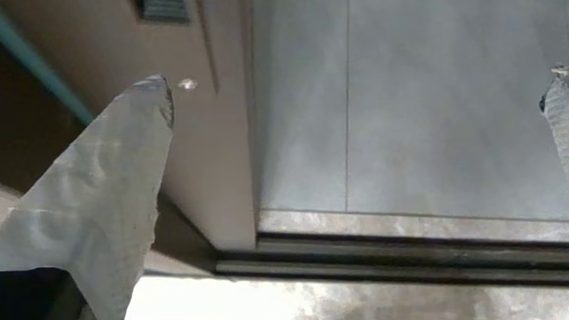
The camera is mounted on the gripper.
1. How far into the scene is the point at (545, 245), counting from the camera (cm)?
Around 115.0 centimetres
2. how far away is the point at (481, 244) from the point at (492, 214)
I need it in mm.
Around 90 millimetres
